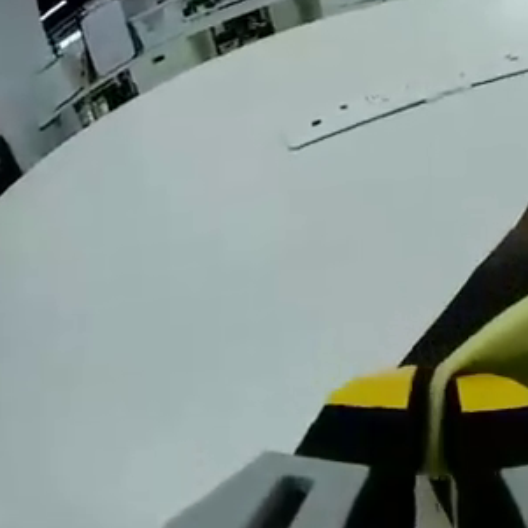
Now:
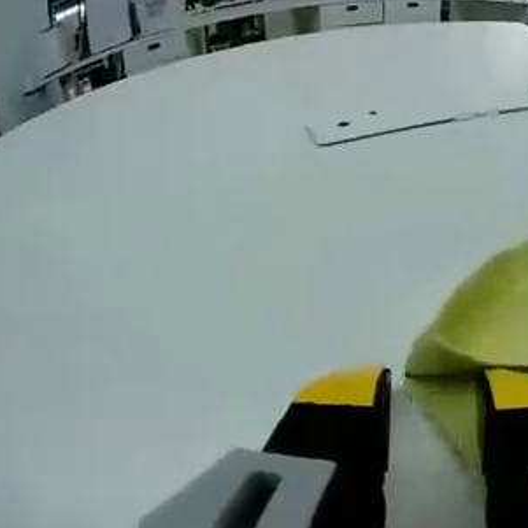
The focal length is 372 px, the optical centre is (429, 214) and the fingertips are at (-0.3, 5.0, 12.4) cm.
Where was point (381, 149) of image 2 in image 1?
[354, 144]
